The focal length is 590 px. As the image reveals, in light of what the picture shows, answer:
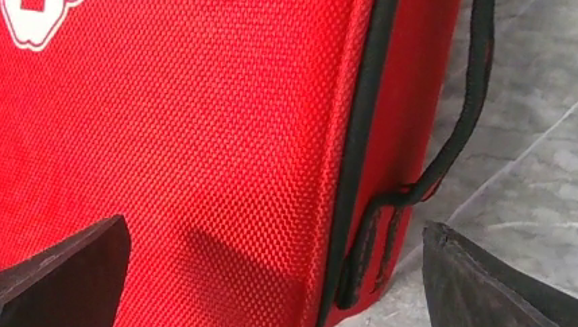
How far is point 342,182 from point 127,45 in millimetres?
76

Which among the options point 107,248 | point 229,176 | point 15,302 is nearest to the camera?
point 15,302

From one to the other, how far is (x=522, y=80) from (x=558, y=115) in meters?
0.02

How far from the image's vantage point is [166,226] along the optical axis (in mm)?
166

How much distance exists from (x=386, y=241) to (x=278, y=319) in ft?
0.17

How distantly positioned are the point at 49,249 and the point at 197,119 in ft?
0.18

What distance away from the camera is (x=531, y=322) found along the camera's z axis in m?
0.08

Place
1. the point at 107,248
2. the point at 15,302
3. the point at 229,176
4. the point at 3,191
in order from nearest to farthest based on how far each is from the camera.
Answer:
the point at 15,302 < the point at 107,248 < the point at 229,176 < the point at 3,191

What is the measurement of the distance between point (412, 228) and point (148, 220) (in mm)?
116

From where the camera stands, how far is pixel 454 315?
117 mm

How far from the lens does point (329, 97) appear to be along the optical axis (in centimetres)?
14.3

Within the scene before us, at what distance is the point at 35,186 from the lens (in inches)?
7.61

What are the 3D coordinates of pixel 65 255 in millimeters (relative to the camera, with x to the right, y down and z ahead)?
(-43, 18, 114)

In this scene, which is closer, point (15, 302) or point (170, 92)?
point (15, 302)

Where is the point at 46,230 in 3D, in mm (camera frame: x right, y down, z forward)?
(-79, 22, 192)

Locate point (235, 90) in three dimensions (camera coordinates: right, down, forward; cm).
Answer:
(-1.4, -1.9, 15.3)

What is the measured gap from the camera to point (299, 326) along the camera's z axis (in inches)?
5.97

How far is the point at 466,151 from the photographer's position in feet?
0.75

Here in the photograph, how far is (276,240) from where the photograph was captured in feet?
0.49

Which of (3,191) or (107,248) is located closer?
(107,248)

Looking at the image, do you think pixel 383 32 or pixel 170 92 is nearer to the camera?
pixel 383 32

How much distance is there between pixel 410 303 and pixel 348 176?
0.386 feet

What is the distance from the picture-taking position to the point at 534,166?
0.22 meters
